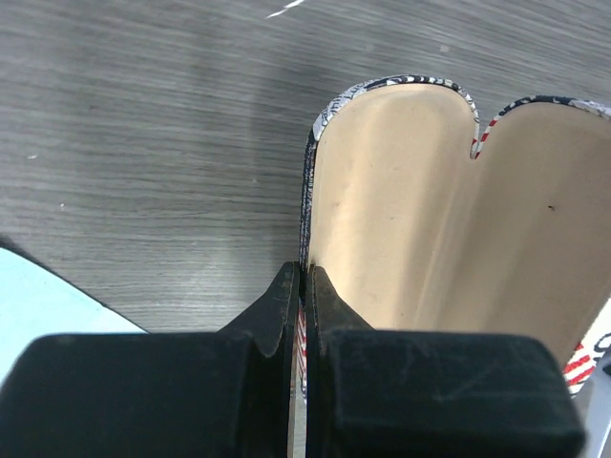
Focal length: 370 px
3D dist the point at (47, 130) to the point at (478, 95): 8.4 inches
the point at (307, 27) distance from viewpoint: 6.6 inches
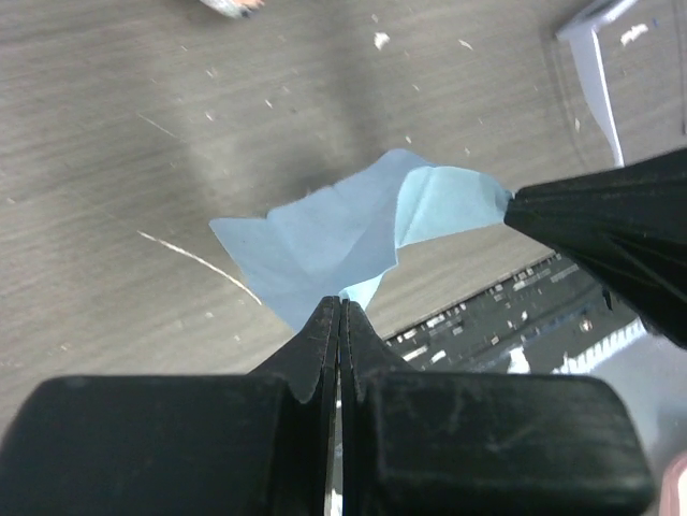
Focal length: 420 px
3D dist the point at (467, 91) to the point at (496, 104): 1.1 inches
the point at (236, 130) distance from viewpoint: 9.3 inches
